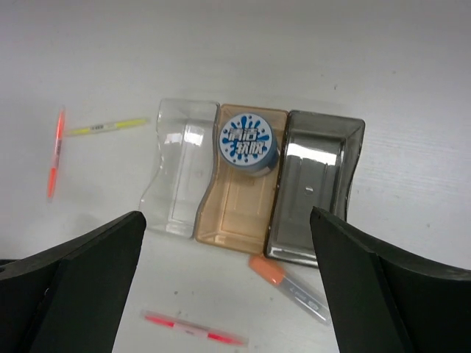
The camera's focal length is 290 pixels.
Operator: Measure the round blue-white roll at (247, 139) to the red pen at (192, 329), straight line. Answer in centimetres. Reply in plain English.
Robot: approx 26.0 centimetres
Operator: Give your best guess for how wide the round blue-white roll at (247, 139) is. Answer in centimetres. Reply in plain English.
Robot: That'd be about 7.8 centimetres.
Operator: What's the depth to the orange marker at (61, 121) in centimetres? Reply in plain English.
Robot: Looks like 46.5 centimetres.
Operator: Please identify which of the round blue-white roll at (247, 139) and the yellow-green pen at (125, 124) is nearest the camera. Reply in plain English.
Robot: The round blue-white roll sits closer.
